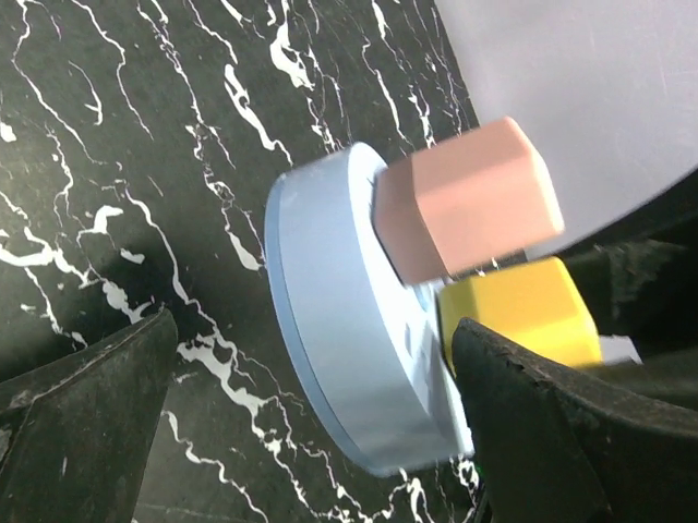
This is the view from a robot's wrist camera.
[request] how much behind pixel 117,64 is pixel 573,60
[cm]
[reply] Something like 27.5 cm.
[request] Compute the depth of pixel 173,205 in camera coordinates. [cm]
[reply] Maybe 22.6 cm.
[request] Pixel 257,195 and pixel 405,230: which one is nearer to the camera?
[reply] Should be pixel 405,230.
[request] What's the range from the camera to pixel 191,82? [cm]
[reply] I'd estimate 24.0 cm.
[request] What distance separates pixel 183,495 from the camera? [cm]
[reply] Somewhere near 21.7 cm.
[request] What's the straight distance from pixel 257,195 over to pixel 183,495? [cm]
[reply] They're about 16.0 cm apart.
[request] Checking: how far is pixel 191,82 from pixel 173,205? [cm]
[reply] ~6.7 cm
